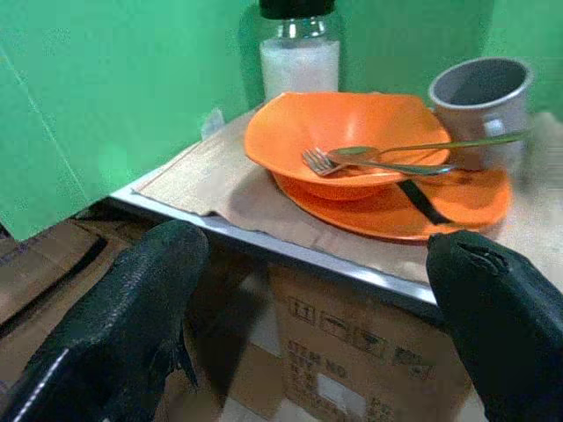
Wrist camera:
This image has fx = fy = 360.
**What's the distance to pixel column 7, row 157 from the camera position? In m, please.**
It's roughly 0.301 m from the lens.

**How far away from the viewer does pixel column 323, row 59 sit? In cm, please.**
I'd say 45.3 cm.

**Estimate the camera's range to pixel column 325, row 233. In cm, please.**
About 30.5 cm from the camera.

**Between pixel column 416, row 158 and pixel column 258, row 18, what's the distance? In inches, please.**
Straight line: 12.2 in.

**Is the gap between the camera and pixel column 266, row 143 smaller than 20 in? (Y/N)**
Y

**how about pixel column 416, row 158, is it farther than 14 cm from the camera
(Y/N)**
Y

